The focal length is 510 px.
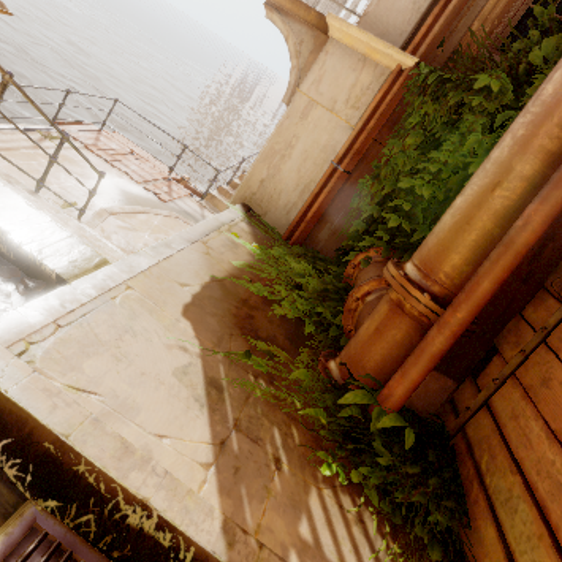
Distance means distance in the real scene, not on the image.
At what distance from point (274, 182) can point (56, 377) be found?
14.0 feet

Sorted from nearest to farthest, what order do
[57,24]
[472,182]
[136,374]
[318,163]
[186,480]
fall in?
1. [186,480]
2. [136,374]
3. [472,182]
4. [318,163]
5. [57,24]

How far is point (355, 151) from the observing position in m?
5.47

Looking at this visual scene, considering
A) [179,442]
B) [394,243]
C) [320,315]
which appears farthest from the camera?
[394,243]

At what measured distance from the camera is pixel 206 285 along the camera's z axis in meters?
3.84

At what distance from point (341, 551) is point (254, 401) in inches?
33.9

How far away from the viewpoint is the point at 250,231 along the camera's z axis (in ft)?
18.1

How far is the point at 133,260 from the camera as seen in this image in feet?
11.5

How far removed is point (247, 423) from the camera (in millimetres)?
2806

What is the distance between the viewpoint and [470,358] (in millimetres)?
3943

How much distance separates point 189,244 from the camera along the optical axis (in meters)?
4.26

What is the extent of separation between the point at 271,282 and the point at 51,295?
2.26 m

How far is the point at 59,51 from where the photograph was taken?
51442mm

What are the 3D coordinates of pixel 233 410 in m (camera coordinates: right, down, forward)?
(-0.25, 0.67, 2.82)

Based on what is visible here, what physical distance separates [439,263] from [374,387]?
97 centimetres

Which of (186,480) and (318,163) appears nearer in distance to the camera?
(186,480)

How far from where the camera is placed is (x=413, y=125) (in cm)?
512

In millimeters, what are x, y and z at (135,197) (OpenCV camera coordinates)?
(-3139, -1855, 10724)

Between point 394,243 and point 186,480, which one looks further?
point 394,243

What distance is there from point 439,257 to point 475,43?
312cm

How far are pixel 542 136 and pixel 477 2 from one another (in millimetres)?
2967

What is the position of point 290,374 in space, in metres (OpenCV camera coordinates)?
(0.06, 0.59, 3.46)

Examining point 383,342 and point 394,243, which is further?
point 394,243
